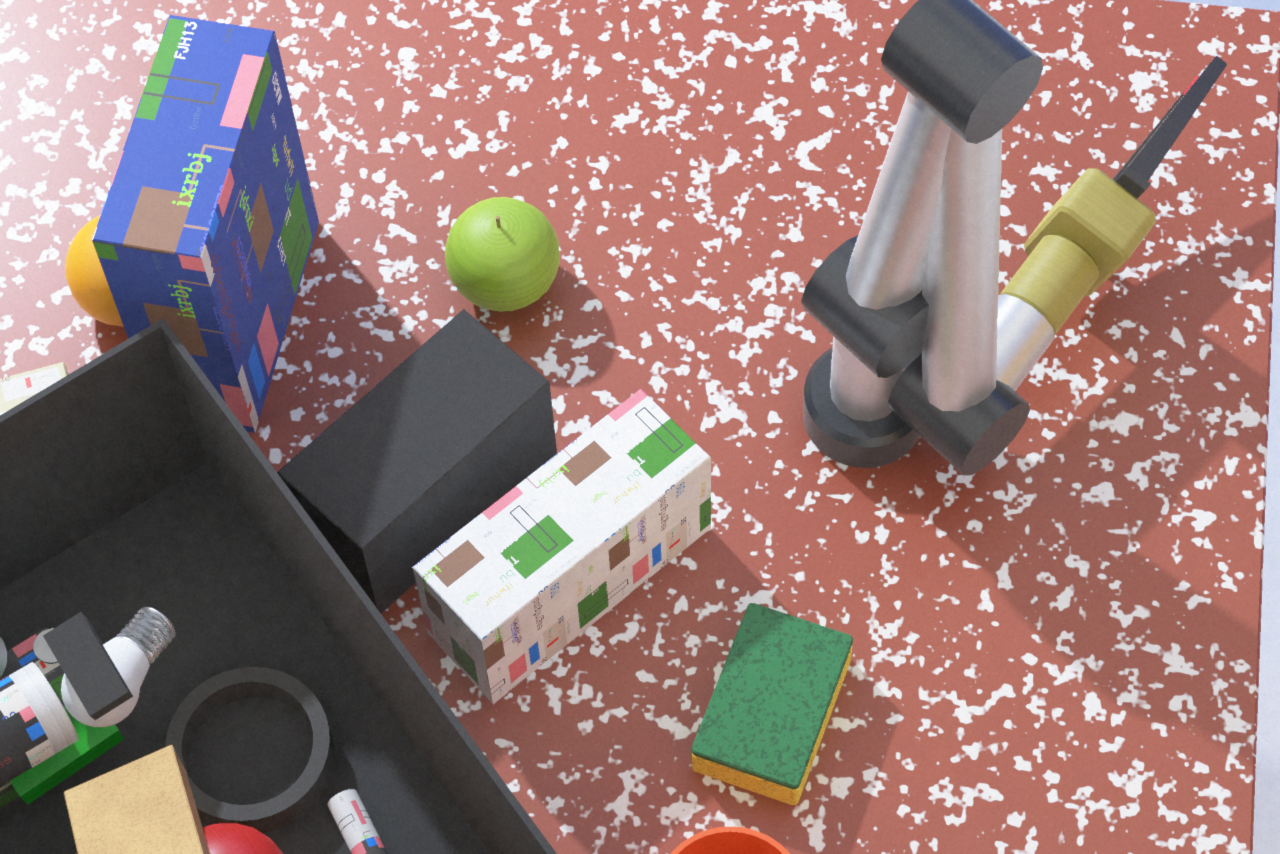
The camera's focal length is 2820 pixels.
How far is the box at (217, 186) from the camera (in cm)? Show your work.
True span ≈ 18.3 cm
Opposite edges: (174, 332), (265, 30)
Apparent span = √((265 − 174)² + (332 − 30)²) = 315 px
Distance = focal length × true span ÷ apparent span = 2820 × 18.3 ÷ 315 = 163.8 cm
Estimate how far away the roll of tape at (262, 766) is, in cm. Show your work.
True span ≈ 9.9 cm
Opposite edges: (218, 674), (290, 823)
Apparent span = √((290 − 218)² + (823 − 674)²) = 165 px
Distance = focal length × true span ÷ apparent span = 2820 × 9.9 ÷ 165 = 169.2 cm
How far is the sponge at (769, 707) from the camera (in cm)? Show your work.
True span ≈ 10.5 cm
Opposite edges: (740, 786), (802, 619)
Apparent span = √((802 − 740)² + (786 − 619)²) = 178 px
Distance = focal length × true span ÷ apparent span = 2820 × 10.5 ÷ 178 = 166.3 cm
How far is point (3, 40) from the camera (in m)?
1.89
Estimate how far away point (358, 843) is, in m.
1.60
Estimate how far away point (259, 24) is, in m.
1.89
